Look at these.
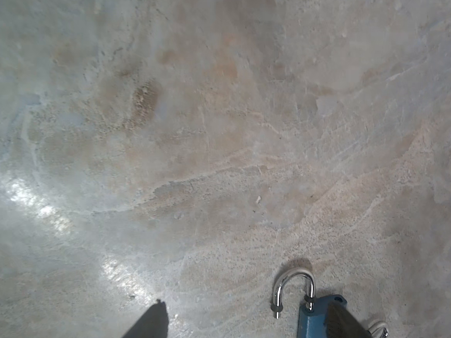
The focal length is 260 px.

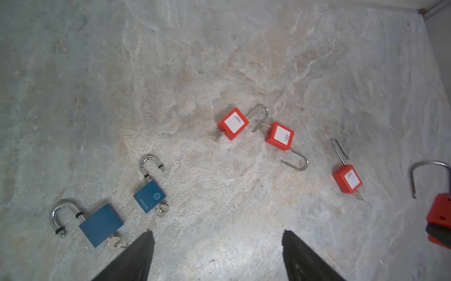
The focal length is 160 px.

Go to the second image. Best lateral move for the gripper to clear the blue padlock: right.
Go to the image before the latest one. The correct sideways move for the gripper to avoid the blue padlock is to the left.
